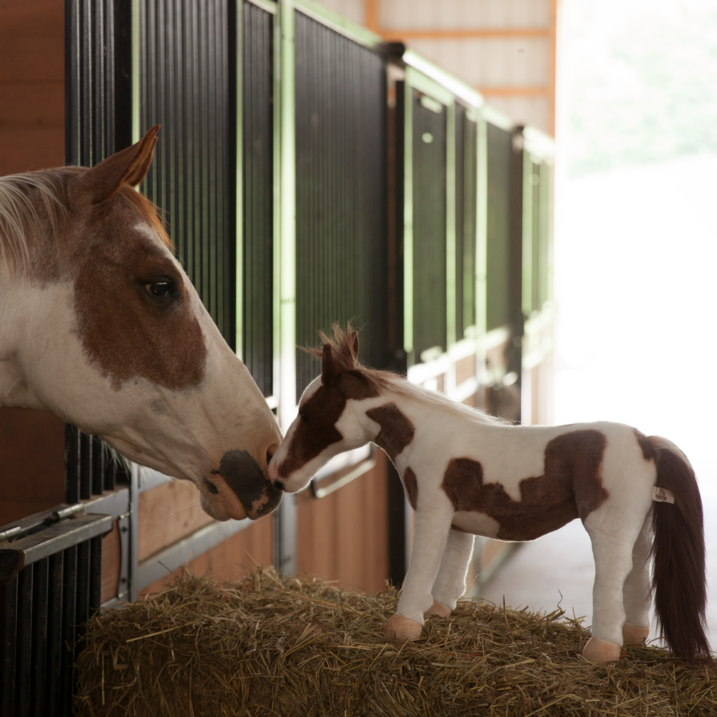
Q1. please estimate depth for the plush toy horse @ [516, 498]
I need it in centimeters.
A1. 168.1 cm

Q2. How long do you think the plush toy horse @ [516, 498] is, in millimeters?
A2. 600 mm

